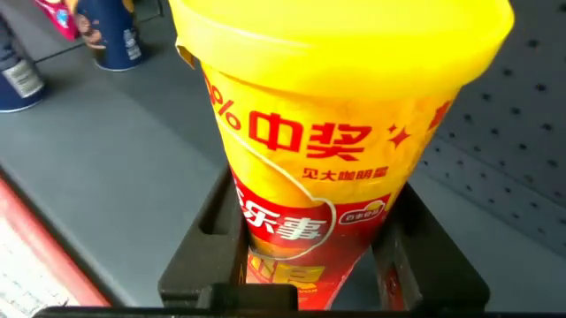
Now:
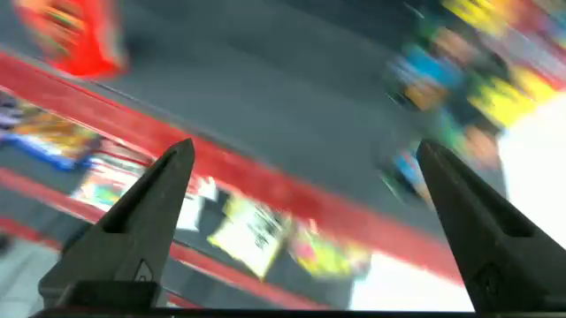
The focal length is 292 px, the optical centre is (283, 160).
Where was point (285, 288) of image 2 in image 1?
out of view
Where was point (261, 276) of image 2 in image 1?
out of view
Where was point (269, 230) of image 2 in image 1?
out of view
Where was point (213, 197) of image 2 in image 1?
out of view
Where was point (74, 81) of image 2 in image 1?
out of view
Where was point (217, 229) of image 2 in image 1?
out of view
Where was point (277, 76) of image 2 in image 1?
out of view
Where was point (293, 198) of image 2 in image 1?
out of view
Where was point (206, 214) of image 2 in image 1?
out of view
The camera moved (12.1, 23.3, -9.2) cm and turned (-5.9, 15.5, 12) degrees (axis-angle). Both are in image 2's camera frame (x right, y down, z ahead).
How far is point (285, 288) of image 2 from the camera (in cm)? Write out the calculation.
In image 1: out of view, so can't triangulate
Depth by eye ≈ 62.2 cm
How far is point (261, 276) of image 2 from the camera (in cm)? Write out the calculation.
In image 1: out of view, so can't triangulate
Depth by eye ≈ 62.0 cm
